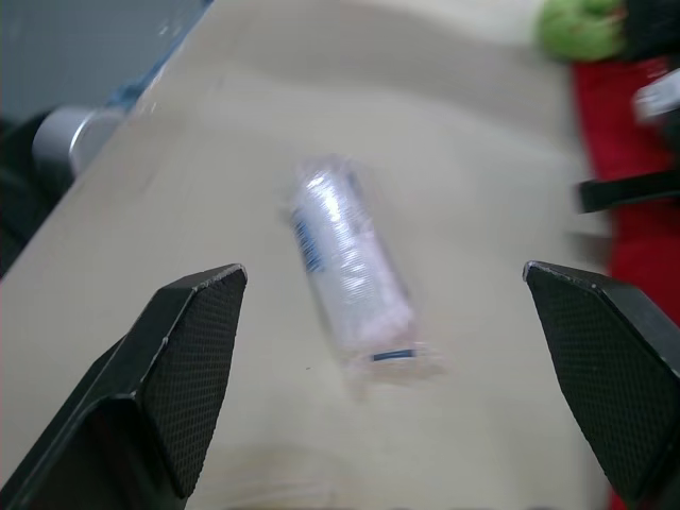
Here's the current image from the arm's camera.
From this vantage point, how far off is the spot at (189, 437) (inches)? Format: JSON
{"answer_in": 3}

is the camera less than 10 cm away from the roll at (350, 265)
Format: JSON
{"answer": false}

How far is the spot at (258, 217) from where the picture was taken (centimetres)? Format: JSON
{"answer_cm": 18}

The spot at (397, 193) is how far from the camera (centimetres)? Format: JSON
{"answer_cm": 19}

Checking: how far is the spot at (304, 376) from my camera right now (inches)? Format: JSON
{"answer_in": 6}

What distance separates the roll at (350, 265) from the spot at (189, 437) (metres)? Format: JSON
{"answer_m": 0.09}

